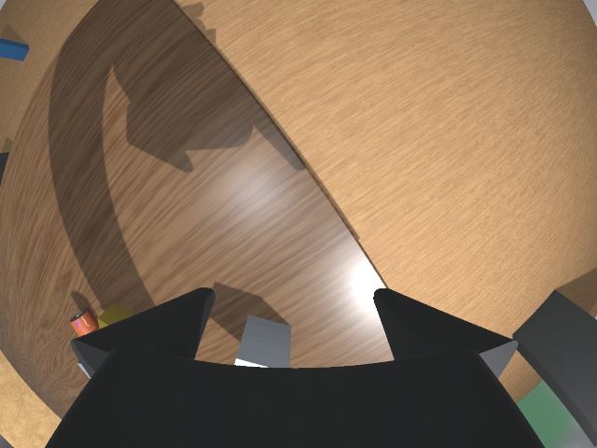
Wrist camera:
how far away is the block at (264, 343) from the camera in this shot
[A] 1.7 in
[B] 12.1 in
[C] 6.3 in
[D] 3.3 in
[C] 6.3 in
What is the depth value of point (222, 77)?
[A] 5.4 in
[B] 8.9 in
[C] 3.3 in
[A] 5.4 in
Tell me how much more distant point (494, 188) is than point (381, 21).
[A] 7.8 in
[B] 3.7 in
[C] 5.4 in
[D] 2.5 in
[A] 7.8 in
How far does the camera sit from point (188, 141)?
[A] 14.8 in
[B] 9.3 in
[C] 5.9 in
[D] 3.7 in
[C] 5.9 in
